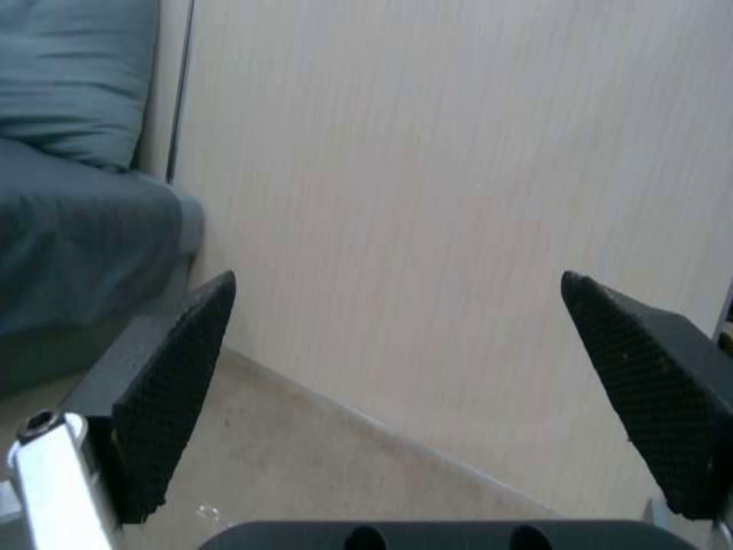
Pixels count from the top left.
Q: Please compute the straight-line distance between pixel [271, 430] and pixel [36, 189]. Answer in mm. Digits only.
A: 558
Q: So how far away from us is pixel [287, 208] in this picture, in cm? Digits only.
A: 98.5
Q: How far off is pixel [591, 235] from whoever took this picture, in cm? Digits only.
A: 81.1
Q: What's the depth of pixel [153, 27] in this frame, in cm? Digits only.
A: 100.1
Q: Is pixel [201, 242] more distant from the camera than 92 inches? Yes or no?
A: no
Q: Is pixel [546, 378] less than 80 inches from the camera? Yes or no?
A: yes
